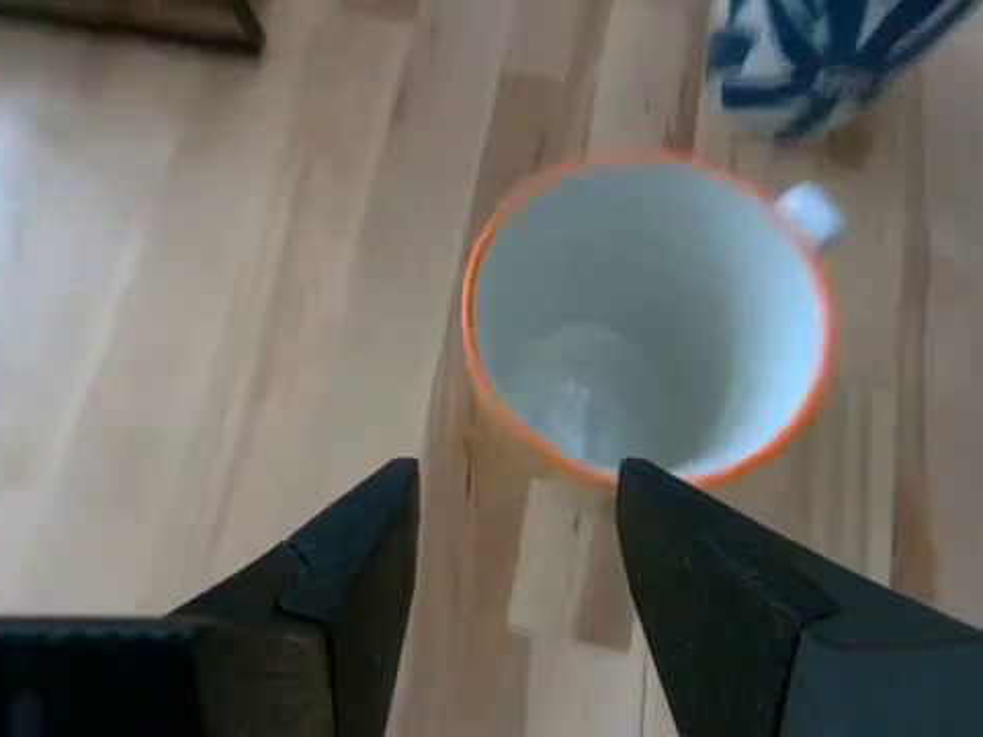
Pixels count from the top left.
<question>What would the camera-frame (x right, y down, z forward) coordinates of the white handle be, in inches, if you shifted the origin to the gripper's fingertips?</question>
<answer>3.1, -2.5, 2.6</answer>
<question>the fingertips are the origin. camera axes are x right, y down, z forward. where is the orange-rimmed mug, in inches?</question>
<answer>2.0, -1.7, 4.5</answer>
